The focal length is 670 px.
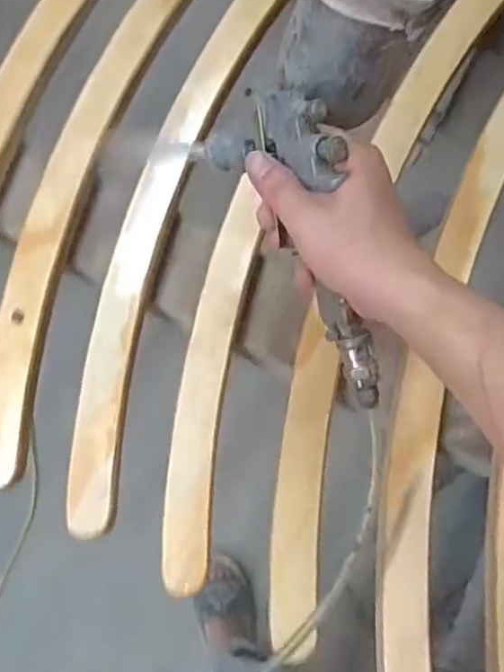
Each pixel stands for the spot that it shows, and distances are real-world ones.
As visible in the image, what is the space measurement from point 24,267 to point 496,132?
0.453 m

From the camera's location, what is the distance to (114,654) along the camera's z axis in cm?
116.3

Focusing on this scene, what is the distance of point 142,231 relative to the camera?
61.7 centimetres

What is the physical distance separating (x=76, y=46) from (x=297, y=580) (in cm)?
55.1

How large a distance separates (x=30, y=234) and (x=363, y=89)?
13.06 inches

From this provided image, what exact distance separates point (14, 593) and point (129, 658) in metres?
0.243

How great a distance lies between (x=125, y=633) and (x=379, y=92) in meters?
1.050

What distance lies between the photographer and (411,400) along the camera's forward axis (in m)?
0.555

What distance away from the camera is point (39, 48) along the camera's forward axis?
660mm

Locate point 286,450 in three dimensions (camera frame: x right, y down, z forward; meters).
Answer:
(0.028, 0.095, 0.552)

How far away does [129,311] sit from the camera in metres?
0.593

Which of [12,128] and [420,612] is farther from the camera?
[12,128]

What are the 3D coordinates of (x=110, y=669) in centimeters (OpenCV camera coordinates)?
(-25.2, 59.5, 115.8)

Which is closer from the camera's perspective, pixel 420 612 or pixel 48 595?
pixel 420 612

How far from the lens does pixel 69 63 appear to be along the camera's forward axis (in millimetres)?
689

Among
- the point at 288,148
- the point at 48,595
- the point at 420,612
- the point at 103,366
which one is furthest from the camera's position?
the point at 48,595

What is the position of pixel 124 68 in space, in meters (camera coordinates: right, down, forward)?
(-0.118, -0.246, 0.645)

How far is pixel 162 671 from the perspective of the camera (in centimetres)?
115.3

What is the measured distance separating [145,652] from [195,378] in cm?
80.5

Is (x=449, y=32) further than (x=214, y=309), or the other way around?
(x=449, y=32)

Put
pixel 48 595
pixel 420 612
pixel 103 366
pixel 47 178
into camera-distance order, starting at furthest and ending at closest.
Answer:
pixel 48 595
pixel 47 178
pixel 103 366
pixel 420 612

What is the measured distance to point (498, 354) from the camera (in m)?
0.353

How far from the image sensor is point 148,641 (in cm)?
116.4
